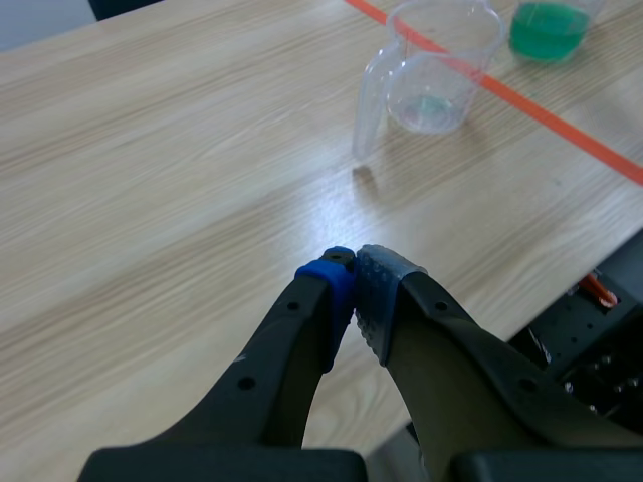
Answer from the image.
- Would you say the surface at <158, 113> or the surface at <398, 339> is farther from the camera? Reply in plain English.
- Checking the surface at <158, 113> against the surface at <398, 339>, the farther from the camera turns out to be the surface at <158, 113>.
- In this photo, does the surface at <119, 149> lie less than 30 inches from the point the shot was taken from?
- yes
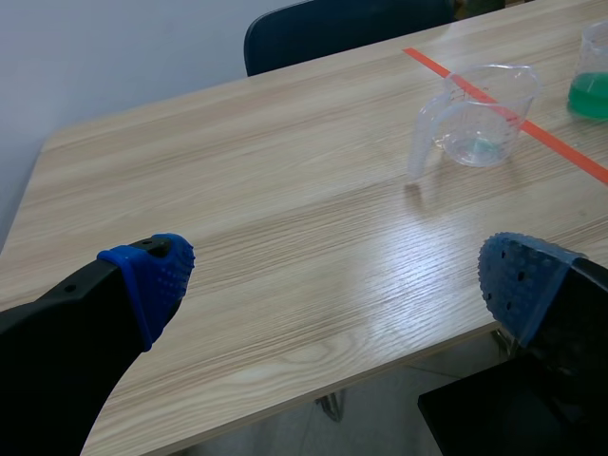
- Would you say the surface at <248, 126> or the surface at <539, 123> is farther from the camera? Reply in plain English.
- Checking the surface at <248, 126> against the surface at <539, 123>, the farther from the camera turns out to be the surface at <248, 126>.
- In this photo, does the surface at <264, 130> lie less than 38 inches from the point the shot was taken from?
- yes
